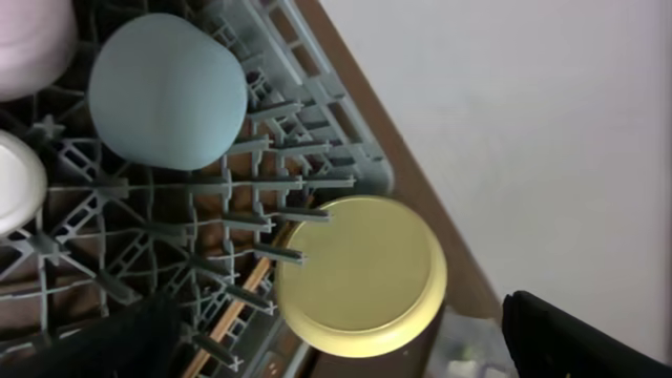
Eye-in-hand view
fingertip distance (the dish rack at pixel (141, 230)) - 26.9cm.
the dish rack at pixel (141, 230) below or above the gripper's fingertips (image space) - Above.
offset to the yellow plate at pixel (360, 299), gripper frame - 2.2cm to the right; 16.5cm down; 17.5cm forward.
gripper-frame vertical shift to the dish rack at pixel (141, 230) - 9.3cm down.
